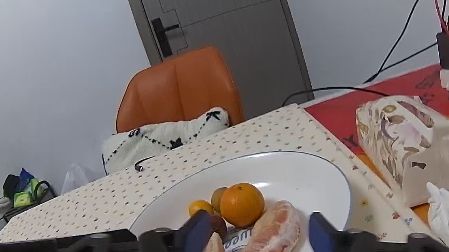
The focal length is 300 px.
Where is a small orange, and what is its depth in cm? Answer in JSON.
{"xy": [241, 202], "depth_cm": 25.7}
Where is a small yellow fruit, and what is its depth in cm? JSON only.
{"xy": [217, 200], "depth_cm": 28.8}
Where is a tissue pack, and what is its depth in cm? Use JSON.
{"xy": [415, 146], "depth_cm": 21.2}
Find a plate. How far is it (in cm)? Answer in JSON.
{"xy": [307, 180], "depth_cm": 27.1}
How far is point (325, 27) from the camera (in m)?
1.32
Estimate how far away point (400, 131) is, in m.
0.23
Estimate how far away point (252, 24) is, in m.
1.64
